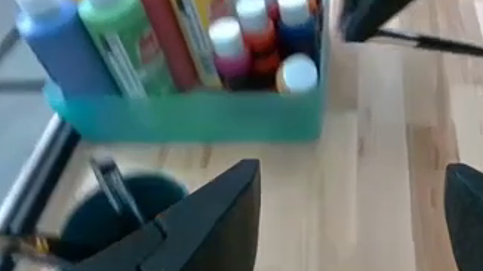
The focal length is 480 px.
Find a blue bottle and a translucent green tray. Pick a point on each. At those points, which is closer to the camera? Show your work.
Blue bottle: at (51, 28), depth ≈ 37.2 cm
Translucent green tray: at (196, 117), depth ≈ 42.4 cm
Compare the depths: 37.2 < 42.4
Closer to the camera: blue bottle
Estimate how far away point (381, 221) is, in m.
0.377
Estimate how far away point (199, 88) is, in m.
0.500
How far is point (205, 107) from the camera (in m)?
0.412
